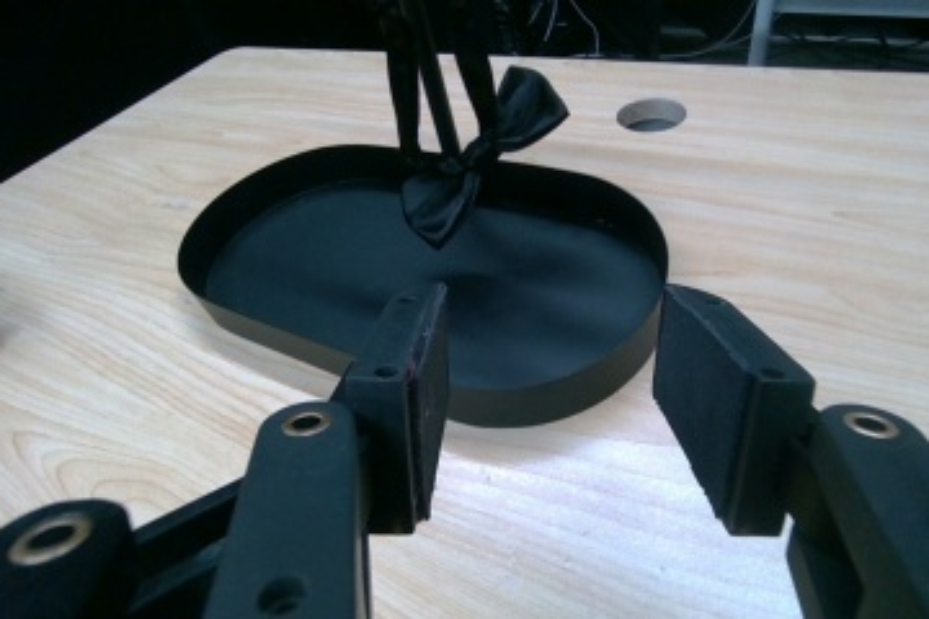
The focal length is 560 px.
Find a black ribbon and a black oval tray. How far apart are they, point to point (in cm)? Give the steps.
Black ribbon: pixel (442, 186), depth ~ 28.1 cm
Black oval tray: pixel (300, 251), depth ~ 35.9 cm
Gap across the image ~ 10.3 cm
Depth gap = 35.9 - 28.1 = 7.8 cm
Distance = sqrt(gap across the image**2 + depth gap**2) = sqrt(10.3**2 + 7.8**2) = 12.9 cm
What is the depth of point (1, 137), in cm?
82.7
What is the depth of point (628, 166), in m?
0.367
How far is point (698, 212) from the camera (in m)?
0.325
